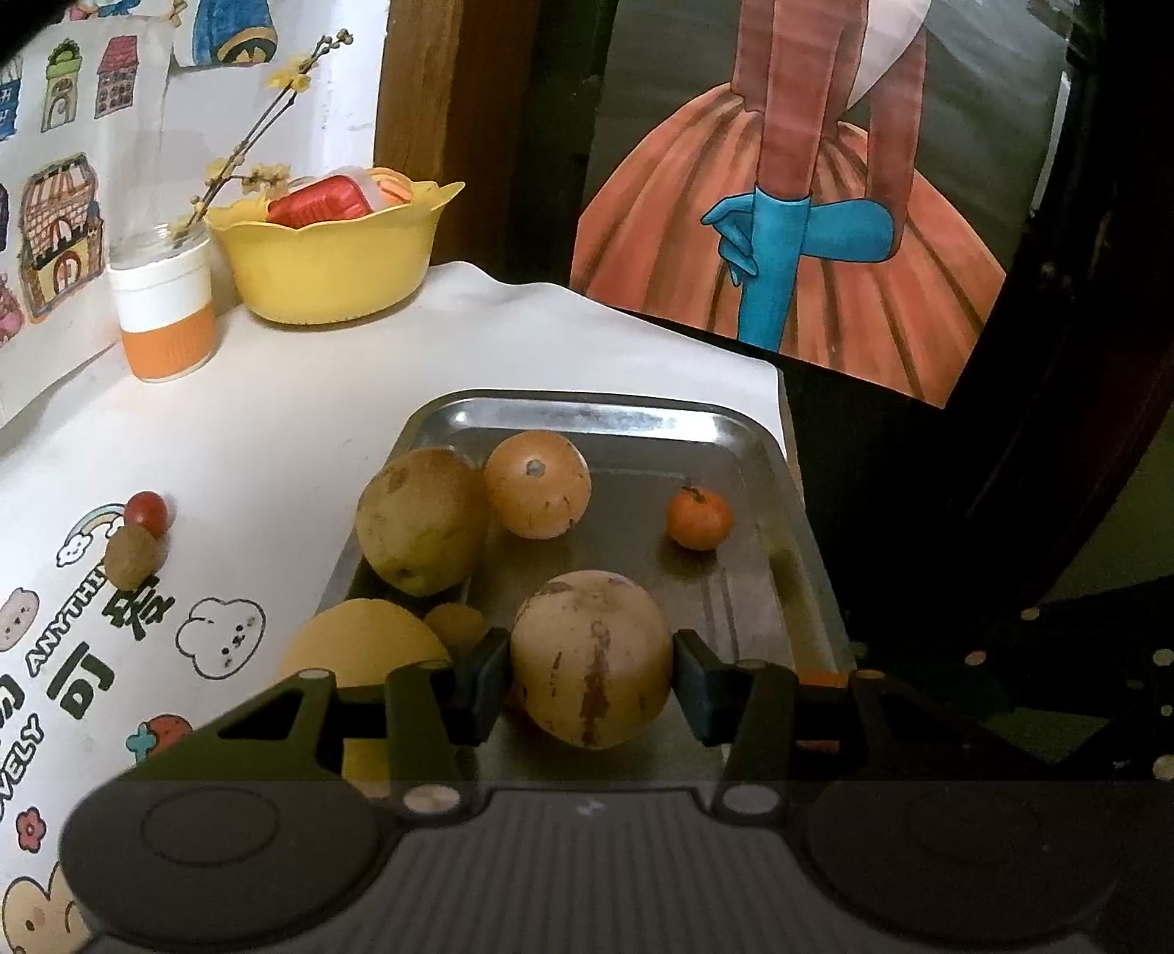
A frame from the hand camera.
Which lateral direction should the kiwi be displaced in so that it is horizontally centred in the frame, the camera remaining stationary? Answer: right
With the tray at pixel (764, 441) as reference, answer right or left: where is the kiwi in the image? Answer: left
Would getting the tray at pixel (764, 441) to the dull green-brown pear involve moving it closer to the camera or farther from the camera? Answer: closer
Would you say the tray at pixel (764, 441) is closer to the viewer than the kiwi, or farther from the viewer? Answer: farther
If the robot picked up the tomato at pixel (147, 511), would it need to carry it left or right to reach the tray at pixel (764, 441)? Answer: right
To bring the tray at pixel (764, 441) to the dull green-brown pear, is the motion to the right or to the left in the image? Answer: left
